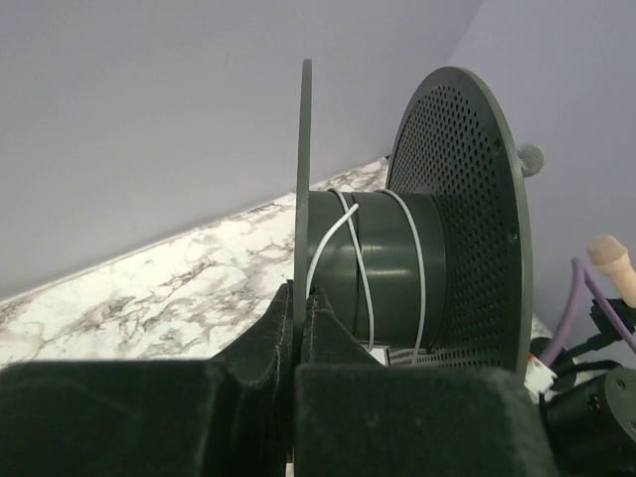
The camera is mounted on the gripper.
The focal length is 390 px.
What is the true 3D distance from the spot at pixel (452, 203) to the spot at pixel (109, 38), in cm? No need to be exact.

My estimate is 38 centimetres.

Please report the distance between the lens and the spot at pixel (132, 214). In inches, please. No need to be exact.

Its depth is about 23 inches.

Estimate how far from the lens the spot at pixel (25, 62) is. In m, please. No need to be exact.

I'd say 0.35 metres.

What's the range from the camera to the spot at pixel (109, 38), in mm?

I'd estimate 374 millimetres.

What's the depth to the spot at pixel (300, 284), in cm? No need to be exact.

Roughly 11 centimetres.

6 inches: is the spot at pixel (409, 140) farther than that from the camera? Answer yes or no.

yes

